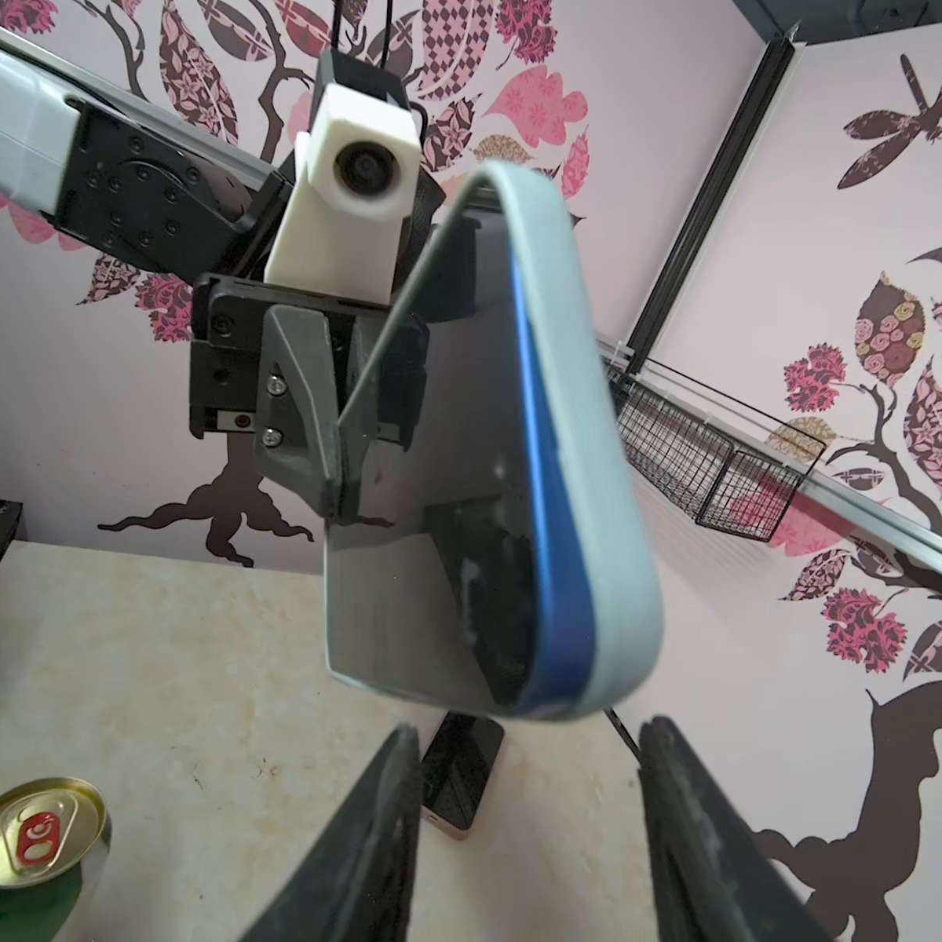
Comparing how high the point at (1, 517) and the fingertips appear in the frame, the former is higher.
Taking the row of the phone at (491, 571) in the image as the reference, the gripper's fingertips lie below it.
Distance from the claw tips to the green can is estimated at 31.6 cm.
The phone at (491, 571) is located 4.6 cm from the end effector's fingertips.
